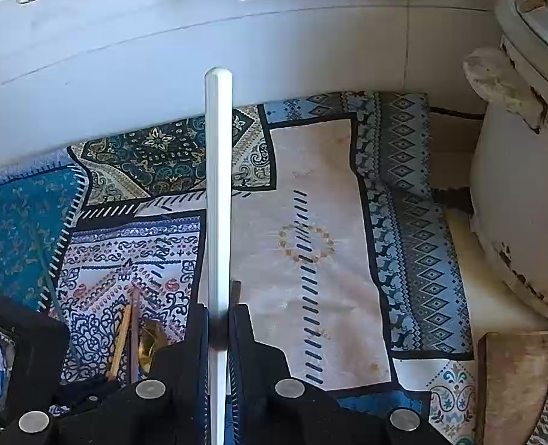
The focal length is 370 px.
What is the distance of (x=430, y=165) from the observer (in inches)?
13.12

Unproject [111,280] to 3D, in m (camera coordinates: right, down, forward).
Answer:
(-0.163, 0.059, 0.345)

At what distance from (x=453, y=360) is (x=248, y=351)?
0.792ft

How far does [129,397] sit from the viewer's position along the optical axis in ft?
0.23

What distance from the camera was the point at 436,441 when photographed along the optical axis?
61 millimetres

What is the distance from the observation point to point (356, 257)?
336mm

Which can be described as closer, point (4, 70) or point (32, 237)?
point (4, 70)

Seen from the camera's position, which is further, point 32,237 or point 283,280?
point 32,237

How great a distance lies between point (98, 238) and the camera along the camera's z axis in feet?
1.26

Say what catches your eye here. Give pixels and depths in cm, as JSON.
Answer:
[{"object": "white chopstick", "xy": [219, 189], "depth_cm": 9.8}]

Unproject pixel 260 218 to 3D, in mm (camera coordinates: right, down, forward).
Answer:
(-14, -4, 365)

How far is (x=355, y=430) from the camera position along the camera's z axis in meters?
0.07

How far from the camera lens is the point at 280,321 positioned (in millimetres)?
306

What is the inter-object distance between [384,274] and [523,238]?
0.427 feet

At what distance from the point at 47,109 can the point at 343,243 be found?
368mm

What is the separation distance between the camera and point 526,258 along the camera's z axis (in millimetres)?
241

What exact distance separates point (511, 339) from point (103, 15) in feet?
1.51

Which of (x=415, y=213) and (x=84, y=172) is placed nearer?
(x=415, y=213)
